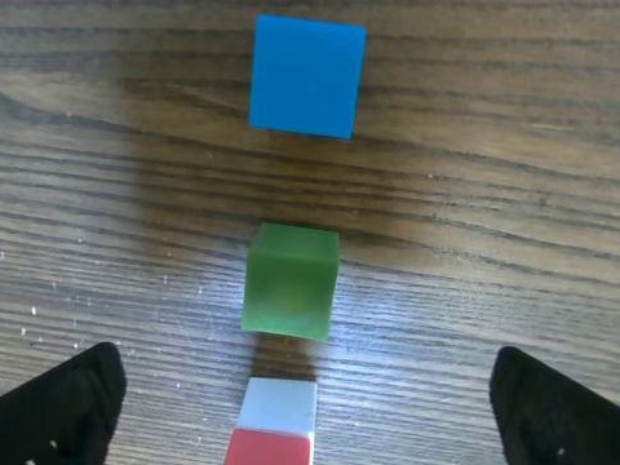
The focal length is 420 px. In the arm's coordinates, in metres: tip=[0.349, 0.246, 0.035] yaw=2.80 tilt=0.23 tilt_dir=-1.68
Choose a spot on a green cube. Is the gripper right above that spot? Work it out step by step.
Green cube: at (291, 280)
Going straight down, the gripper lands at: (312, 319)
Offset right in the image ≈ -0.006 m
Offset up in the image ≈ 0.012 m
Image right, in the arm's axes = (cos(yaw), sin(yaw)) = (cos(2.80), sin(2.80)) = (-0.942, 0.335)
Image up, in the arm's axes = (-sin(yaw), cos(yaw)) = (-0.335, -0.942)
Move = offset right * image right + offset up * image up = -0.006 * (-0.942, 0.335) + 0.012 * (-0.335, -0.942) = (0.002, -0.013) m
New position = tip + move = (0.349, 0.246) + (0.002, -0.013) = (0.351, 0.233) m
Distance to move = sqrt(0.002^2 + (-0.013)^2) = 0.013 m
Lined up (within 0.02 m)? 0.013 < 0.02, so yes
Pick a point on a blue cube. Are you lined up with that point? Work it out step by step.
Blue cube: at (308, 75)
Going straight down, the gripper lands at: (312, 319)
Offset right in the image ≈ -0.003 m
Offset up in the image ≈ 0.066 m
Image right, in the arm's axes = (cos(yaw), sin(yaw)) = (cos(2.80), sin(2.80)) = (-0.942, 0.335)
Image up, in the arm's axes = (-sin(yaw), cos(yaw)) = (-0.335, -0.942)
Move = offset right * image right + offset up * image up = -0.003 * (-0.942, 0.335) + 0.066 * (-0.335, -0.942) = (-0.019, -0.063) m
New position = tip + move = (0.349, 0.246) + (-0.019, -0.063) = (0.330, 0.183) m
Distance to move = sqrt((-0.019)^2 + (-0.063)^2) = 0.066 m
Lined up (within 0.02 m)? 0.066 >= 0.02, so no
